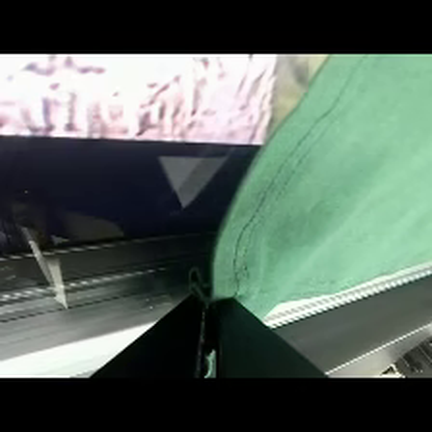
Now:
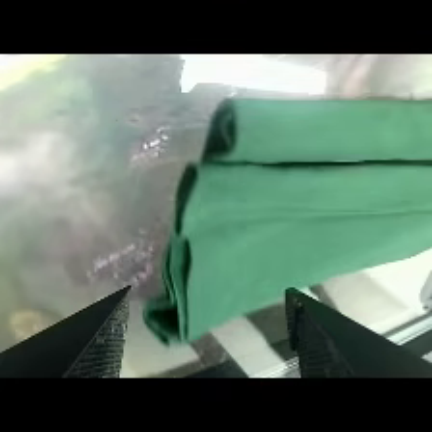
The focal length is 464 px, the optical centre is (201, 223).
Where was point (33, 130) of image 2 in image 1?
out of view
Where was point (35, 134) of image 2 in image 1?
out of view
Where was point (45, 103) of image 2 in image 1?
out of view
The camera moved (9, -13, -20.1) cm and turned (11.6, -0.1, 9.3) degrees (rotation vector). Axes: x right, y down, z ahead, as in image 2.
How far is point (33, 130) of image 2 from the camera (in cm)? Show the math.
In image 1: out of view, so can't triangulate
Depth by eye ≈ 19.7 cm
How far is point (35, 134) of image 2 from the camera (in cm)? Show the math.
In image 1: out of view, so can't triangulate
Depth by eye ≈ 19.8 cm
